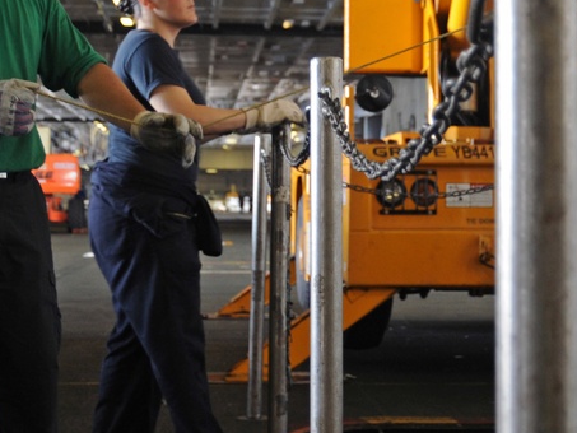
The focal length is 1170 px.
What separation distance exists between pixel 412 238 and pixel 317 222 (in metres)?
3.78

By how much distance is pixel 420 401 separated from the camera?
20.3 ft

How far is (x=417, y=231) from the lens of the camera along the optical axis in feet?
21.7

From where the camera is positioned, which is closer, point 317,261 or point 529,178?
point 529,178

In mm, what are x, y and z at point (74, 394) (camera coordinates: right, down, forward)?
(-1112, 926, 6317)

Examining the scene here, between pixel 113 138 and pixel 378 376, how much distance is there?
11.0 ft

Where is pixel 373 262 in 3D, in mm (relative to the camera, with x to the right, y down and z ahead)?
(483, 263, 6609)

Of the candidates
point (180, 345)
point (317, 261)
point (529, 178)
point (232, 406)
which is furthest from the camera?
point (232, 406)

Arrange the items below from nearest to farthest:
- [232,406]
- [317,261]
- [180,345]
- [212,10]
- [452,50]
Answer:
[317,261] → [180,345] → [232,406] → [452,50] → [212,10]

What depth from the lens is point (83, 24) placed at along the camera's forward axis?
91.1 feet

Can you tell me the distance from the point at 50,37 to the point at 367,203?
10.7ft

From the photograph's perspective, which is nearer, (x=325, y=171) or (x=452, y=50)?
(x=325, y=171)

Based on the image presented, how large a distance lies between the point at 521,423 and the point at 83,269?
1505cm

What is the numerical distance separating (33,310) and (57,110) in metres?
40.4

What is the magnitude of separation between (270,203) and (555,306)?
3.20 metres

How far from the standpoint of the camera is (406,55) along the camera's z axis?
7.57 metres

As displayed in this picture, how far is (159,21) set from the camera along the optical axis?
4.29 metres

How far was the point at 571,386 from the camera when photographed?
1.32 metres

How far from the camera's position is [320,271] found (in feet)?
9.31

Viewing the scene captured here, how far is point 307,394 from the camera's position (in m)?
6.34

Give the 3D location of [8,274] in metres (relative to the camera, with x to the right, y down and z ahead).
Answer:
(-0.76, 0.15, 3.27)

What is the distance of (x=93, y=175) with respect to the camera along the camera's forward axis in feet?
13.5

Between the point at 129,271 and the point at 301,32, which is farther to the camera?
the point at 301,32
